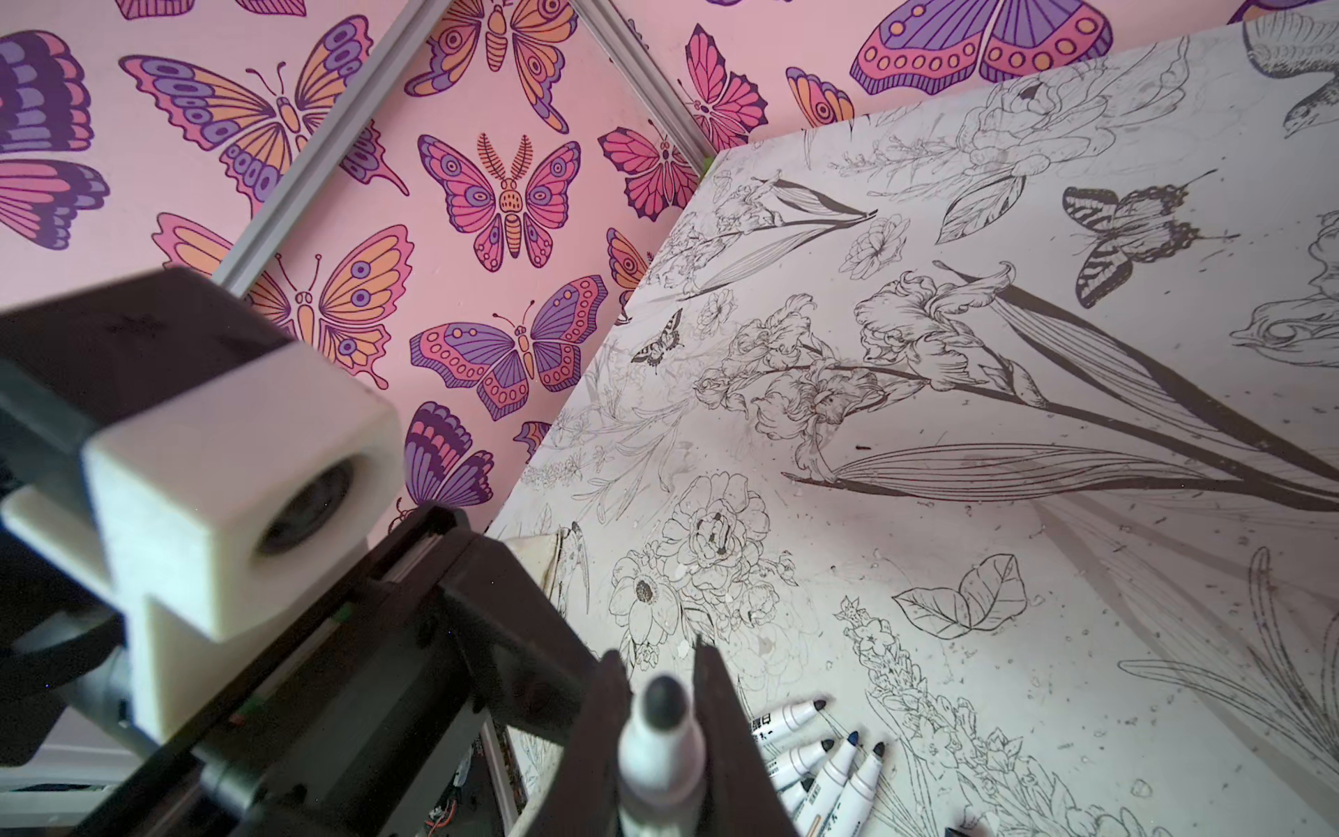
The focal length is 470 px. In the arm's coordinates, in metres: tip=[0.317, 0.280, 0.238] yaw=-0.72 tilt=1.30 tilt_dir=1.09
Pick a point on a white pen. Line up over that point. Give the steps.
White pen: pixel (660, 755)
Spot straight below the gripper: (660, 678)
Gap right in the picture ≈ 0.020 m
Gap up in the picture ≈ -0.017 m
Picture right, in the arm's axes = (cos(yaw), sin(yaw)) = (cos(-0.72), sin(-0.72)) = (0.752, -0.659)
Picture up, in the arm's axes = (-sin(yaw), cos(yaw)) = (0.659, 0.752)
Move = gap right × picture right + gap up × picture up = 0.020 × (0.752, -0.659) + (-0.017) × (0.659, 0.752) = (0.004, -0.026) m
Goal = tip + move = (0.317, 0.280) + (0.004, -0.026) = (0.321, 0.254) m
Distance to move = √(0.004² + (-0.026)²) = 0.026 m
Already lined up (within 0.02 m)? 0.026 ≥ 0.02, so no
